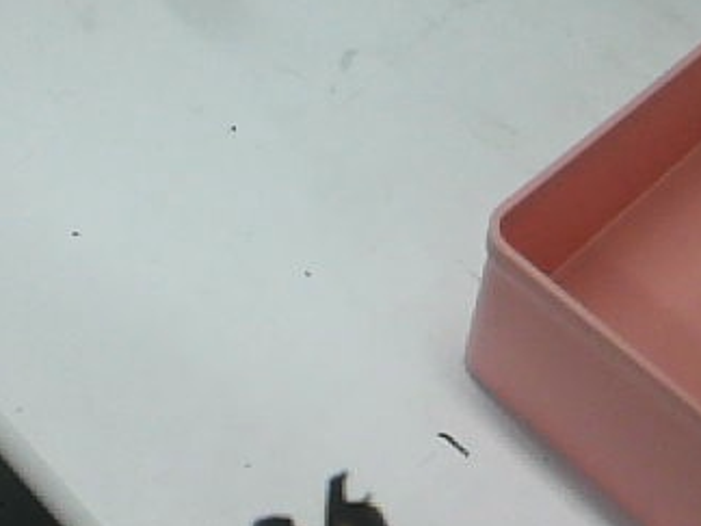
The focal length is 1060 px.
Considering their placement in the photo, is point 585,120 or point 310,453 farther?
point 585,120

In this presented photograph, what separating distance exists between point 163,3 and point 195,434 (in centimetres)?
24.4

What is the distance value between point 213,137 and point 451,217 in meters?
0.121

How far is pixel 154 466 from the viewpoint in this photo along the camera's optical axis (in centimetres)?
42.0

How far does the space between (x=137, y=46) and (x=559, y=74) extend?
0.712 ft

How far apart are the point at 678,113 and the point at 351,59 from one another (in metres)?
0.168

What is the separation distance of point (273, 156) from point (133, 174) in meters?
0.067

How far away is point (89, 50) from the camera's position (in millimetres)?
534

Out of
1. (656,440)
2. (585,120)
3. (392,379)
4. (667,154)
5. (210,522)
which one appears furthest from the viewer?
(585,120)

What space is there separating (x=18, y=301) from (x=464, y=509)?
0.678ft

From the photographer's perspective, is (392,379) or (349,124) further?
(349,124)

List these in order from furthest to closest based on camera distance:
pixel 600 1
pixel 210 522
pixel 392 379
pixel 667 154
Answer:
pixel 600 1
pixel 667 154
pixel 392 379
pixel 210 522

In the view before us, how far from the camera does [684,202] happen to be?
51.9 centimetres

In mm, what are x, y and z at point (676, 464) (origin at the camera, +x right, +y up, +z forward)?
(114, -71, 378)

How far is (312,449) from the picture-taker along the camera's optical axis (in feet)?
1.420

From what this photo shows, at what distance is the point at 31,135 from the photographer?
501mm

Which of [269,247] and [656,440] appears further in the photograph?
[269,247]

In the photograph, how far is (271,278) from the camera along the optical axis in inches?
18.71

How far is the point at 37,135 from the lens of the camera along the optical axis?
502 mm

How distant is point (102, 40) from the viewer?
539 mm

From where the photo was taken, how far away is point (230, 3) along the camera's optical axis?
1.850ft

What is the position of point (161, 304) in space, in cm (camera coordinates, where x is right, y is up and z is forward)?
(-8.3, -1.8, 46.0)

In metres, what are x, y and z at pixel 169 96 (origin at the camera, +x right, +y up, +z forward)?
(-0.089, 0.082, 0.525)
